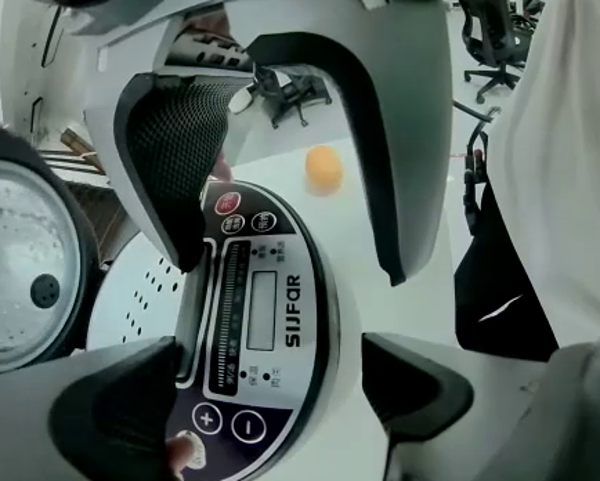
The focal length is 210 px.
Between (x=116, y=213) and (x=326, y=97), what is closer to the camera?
(x=326, y=97)

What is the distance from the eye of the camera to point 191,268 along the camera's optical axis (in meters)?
0.107

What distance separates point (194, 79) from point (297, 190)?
1.130 feet

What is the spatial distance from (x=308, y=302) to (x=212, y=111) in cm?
11.8

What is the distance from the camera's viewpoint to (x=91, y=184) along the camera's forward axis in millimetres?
2303

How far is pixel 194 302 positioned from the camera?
3.99 inches

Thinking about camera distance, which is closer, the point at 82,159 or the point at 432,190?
the point at 432,190

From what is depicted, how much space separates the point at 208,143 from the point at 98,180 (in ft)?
12.576

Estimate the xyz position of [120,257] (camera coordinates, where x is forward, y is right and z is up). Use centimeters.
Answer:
(22.9, -25.1, -2.6)

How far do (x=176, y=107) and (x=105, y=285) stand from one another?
289 millimetres

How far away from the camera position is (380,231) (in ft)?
0.280

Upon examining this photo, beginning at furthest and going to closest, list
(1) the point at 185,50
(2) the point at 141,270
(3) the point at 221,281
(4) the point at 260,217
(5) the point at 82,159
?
(5) the point at 82,159 > (2) the point at 141,270 > (4) the point at 260,217 > (3) the point at 221,281 > (1) the point at 185,50

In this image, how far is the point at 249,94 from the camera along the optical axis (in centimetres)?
197.8

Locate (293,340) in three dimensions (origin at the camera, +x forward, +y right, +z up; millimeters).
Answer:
(90, -2, -46)

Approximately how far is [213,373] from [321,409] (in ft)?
0.187

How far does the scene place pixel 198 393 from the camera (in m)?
0.079

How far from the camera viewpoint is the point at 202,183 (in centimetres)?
11.0

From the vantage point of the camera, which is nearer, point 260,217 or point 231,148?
point 260,217

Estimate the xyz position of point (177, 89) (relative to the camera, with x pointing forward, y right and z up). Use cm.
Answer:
(7.6, -5.7, 7.4)

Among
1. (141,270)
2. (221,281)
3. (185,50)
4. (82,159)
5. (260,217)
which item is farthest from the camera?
(82,159)

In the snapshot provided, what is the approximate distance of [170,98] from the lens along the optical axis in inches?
2.94

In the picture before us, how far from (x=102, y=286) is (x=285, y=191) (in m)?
0.375

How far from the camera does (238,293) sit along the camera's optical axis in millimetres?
102
